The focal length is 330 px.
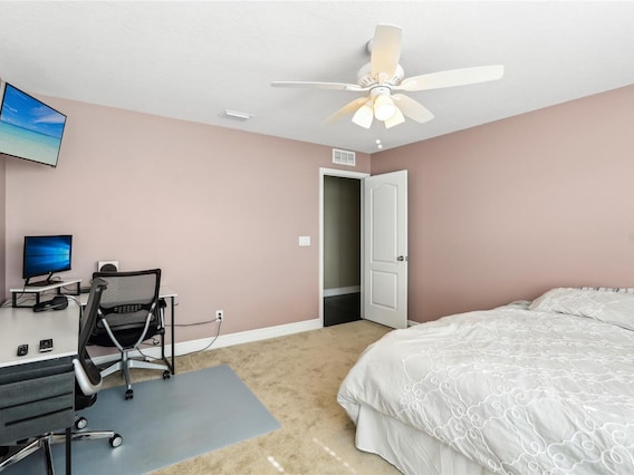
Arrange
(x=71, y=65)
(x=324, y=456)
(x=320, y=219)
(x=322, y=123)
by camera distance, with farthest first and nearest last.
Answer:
(x=320, y=219), (x=322, y=123), (x=71, y=65), (x=324, y=456)

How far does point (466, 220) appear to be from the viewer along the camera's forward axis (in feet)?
12.4

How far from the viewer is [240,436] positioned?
210 centimetres

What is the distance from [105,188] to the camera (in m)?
3.07

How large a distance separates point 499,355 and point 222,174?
3.13m

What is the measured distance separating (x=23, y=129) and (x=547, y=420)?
3.40 metres

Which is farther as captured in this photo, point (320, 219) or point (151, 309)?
point (320, 219)

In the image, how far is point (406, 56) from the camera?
217cm

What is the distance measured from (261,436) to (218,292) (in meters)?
1.87

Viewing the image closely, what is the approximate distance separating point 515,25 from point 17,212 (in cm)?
386

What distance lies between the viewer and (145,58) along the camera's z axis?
2206mm

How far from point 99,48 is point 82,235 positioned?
167cm

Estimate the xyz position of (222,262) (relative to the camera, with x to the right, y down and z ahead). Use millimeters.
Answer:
(-1084, 287, 3720)

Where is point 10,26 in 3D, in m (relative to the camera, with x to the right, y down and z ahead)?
(-1.77, -1.22, 1.86)

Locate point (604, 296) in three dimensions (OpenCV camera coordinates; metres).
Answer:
(2.16, 0.44, 2.49)

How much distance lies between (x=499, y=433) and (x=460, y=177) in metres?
3.00

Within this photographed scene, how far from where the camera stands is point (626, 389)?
4.63ft

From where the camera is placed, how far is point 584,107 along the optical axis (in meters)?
2.87

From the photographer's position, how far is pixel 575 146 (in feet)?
9.64

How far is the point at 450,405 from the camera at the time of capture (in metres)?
1.57

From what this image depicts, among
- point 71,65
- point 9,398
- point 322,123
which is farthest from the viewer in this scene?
point 322,123

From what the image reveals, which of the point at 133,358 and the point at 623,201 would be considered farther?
the point at 133,358
